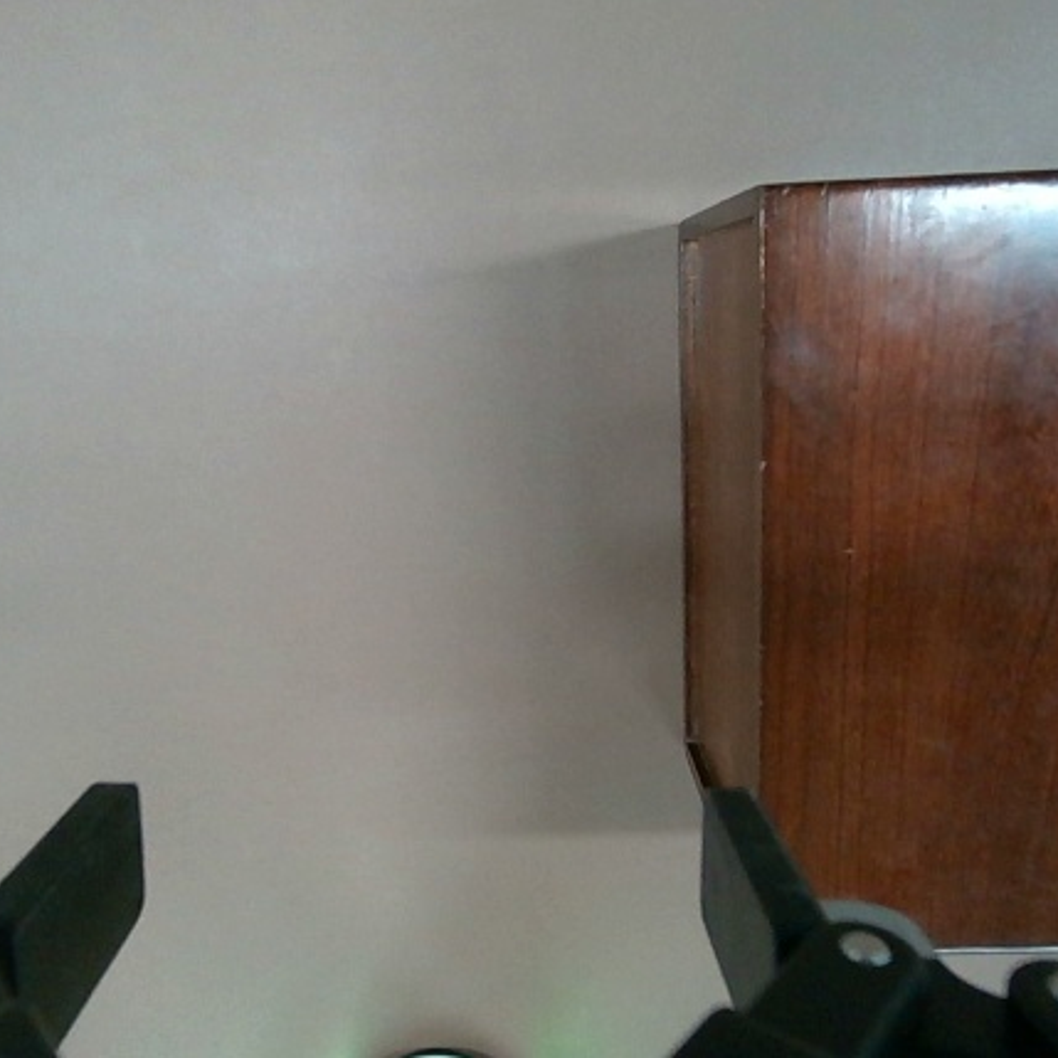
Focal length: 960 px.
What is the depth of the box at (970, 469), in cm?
42.2
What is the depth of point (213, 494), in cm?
62.8
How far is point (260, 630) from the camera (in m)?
0.64
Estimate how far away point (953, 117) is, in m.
0.56
